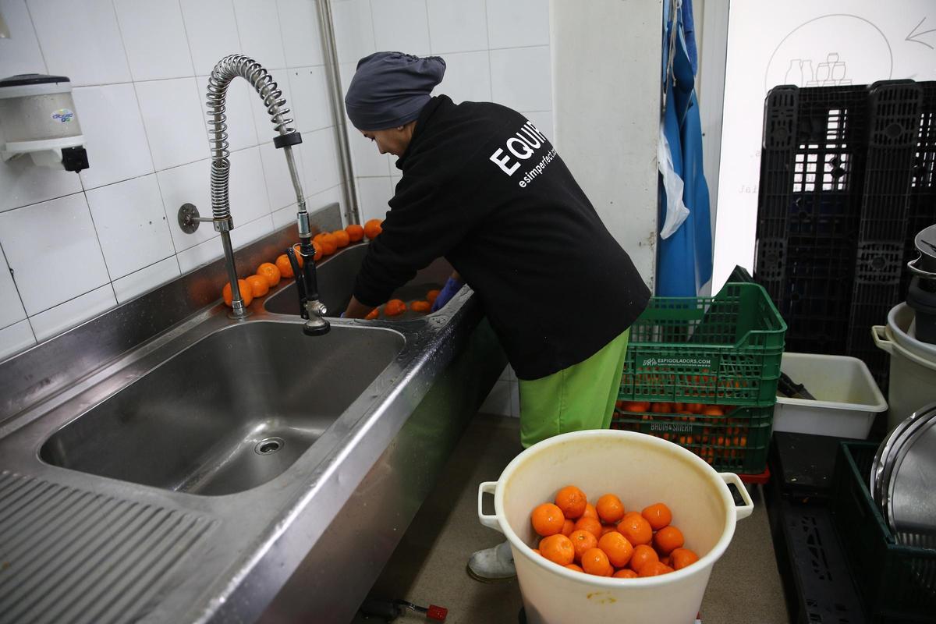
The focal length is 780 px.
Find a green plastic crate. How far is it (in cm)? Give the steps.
Location: (707, 350)
Endpoints: (624, 365), (785, 333)
Apparent size = √((785 - 624)² + (365 - 333)²) = 164 px
Actual size ≈ 46.3 cm
Depth = focal length · actual size / apparent size = 780 · 46.3 / 164 = 220.2 cm
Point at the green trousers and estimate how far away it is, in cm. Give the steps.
Location: (572, 395)
Endpoints: (520, 432), (626, 352)
Apparent size = √((626 - 520)² + (432 - 352)²) = 133 px
Actual size ≈ 33.1 cm
Depth = focal length · actual size / apparent size = 780 · 33.1 / 133 = 194.1 cm
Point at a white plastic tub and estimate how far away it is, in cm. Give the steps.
Location: (831, 395)
Endpoints: (777, 397), (886, 402)
Apparent size = √((886 - 777)² + (402 - 397)²) = 109 px
Actual size ≈ 32.5 cm
Depth = focal length · actual size / apparent size = 780 · 32.5 / 109 = 232.6 cm
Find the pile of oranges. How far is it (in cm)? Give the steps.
Location: (608, 536)
Endpoints: (530, 519), (696, 554)
Apparent size = √((696 - 530)² + (554 - 519)²) = 170 px
Actual size ≈ 36.8 cm
Depth = focal length · actual size / apparent size = 780 · 36.8 / 170 = 168.8 cm
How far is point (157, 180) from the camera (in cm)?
185.7
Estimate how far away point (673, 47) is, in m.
2.302
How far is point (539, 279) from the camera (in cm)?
178.8
